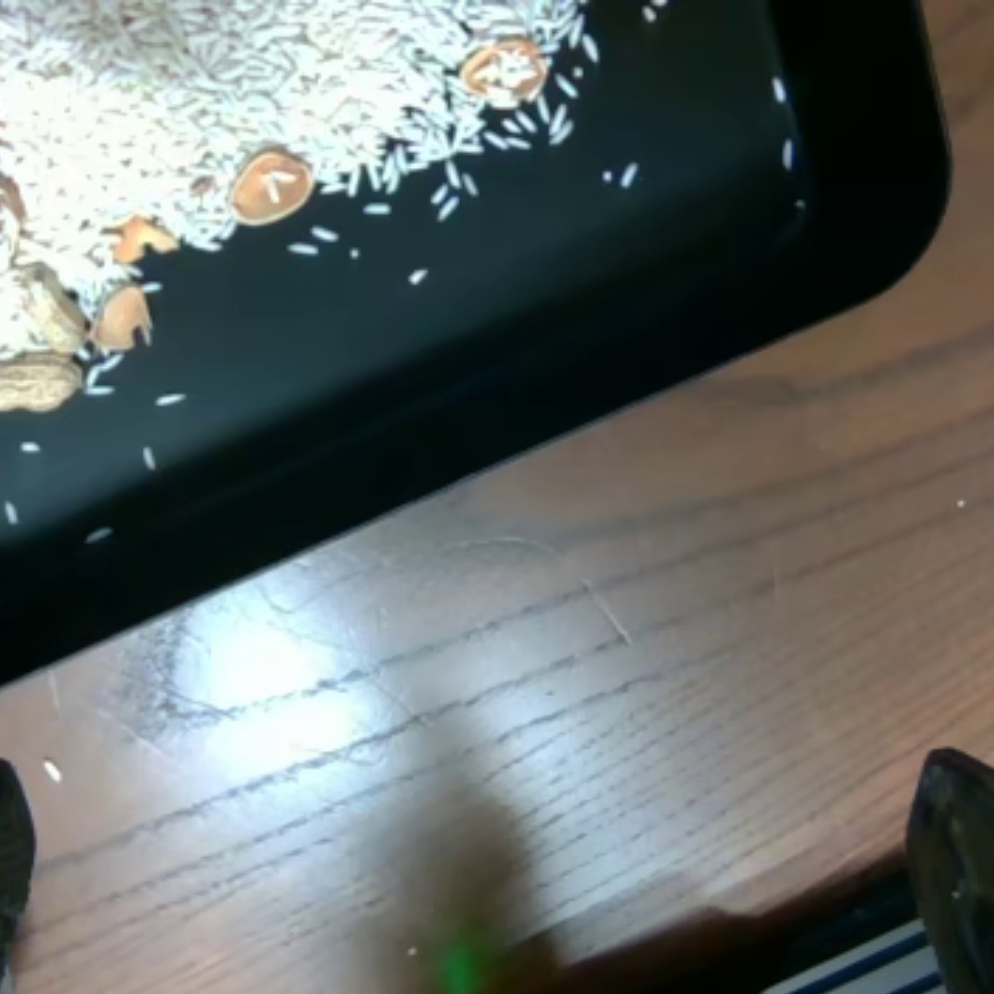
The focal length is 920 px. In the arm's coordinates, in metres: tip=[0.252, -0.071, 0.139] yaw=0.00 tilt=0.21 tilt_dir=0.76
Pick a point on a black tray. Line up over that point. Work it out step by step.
Black tray: at (367, 381)
Going straight down, the gripper lands at: (375, 511)
Gap right in the image ≈ 0.000 m
Gap up in the image ≈ 0.024 m
Image right, in the arm's axes = (cos(yaw), sin(yaw)) = (cos(0.00), sin(0.00)) = (1.000, 0.000)
Image up, in the arm's axes = (-sin(yaw), cos(yaw)) = (0.000, 1.000)
Move = gap right * image right + gap up * image up = 0.000 * (1.000, 0.000) + 0.024 * (0.000, 1.000) = (0.000, 0.024) m
Goal = tip + move = (0.252, -0.071) + (0.000, 0.024) = (0.252, -0.047) m
Length of the move = sqrt(0.000^2 + 0.024^2) = 0.024 m
Lined up before moving (within 0.02 m)? 0.024 >= 0.02, so no
